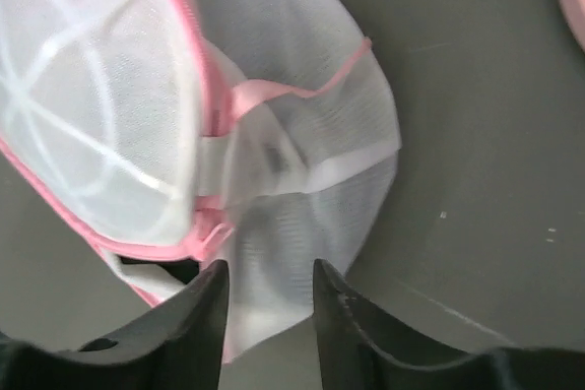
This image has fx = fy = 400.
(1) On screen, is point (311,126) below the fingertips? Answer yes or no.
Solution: no
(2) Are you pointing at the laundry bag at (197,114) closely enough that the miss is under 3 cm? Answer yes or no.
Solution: no
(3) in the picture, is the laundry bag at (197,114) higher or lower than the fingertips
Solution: higher
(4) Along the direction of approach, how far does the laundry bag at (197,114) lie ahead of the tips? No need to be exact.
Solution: 1 in
